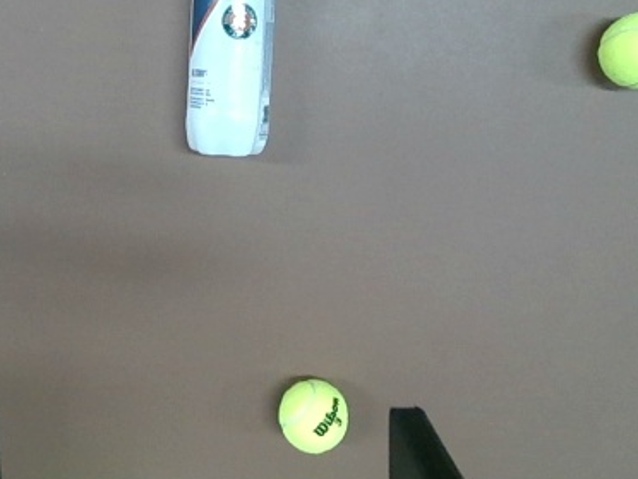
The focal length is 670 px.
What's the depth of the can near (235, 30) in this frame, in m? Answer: 0.541 m
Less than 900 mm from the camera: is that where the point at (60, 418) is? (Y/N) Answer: Y
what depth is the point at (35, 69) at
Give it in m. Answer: 0.602 m
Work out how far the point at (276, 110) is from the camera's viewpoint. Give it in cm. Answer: 63.2 cm
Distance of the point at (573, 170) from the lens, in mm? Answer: 669 mm
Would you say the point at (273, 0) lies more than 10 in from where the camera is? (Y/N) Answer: Y
